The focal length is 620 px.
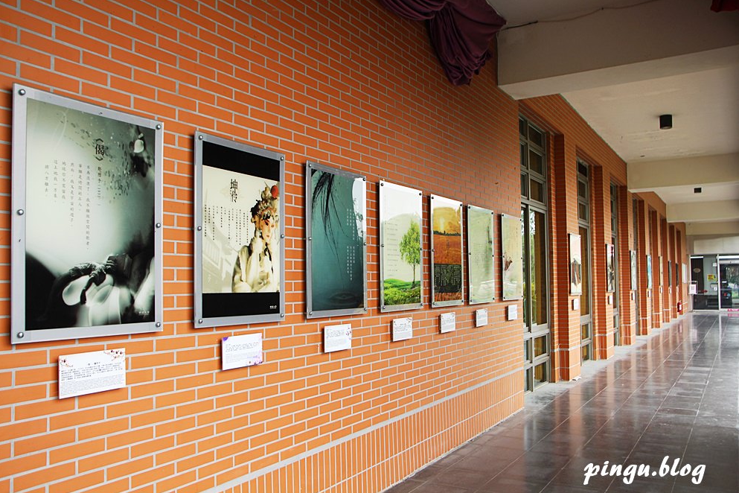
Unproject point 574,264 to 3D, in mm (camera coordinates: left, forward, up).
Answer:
(-3114, 9338, -276)

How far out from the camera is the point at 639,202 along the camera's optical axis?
15902mm

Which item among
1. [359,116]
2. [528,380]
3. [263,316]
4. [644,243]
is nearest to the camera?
[263,316]

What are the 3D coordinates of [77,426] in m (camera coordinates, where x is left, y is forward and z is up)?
(1.08, 2.29, -0.67)

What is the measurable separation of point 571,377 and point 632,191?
21.9 feet

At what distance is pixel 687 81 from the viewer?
8056 mm

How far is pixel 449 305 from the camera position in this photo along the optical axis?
5223 mm

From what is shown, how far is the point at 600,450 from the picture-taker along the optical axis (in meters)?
5.35

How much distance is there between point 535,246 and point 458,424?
3975mm

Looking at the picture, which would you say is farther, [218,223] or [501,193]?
[501,193]

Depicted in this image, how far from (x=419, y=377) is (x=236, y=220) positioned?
231cm

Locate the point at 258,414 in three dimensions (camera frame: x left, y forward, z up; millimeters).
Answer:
(570, 3168, -863)

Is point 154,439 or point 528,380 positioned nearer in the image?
point 154,439

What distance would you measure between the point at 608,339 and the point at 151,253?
415 inches

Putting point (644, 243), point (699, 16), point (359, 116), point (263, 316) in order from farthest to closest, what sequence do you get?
point (644, 243)
point (699, 16)
point (359, 116)
point (263, 316)

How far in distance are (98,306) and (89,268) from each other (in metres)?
0.15

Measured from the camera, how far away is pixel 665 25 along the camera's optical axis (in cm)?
545

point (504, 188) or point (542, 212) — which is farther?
point (542, 212)

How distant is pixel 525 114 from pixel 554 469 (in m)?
4.65

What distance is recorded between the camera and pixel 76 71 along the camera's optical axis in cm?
233

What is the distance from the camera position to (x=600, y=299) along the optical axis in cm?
1133

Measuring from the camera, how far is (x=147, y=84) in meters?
2.61

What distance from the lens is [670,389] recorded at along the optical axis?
27.8 ft
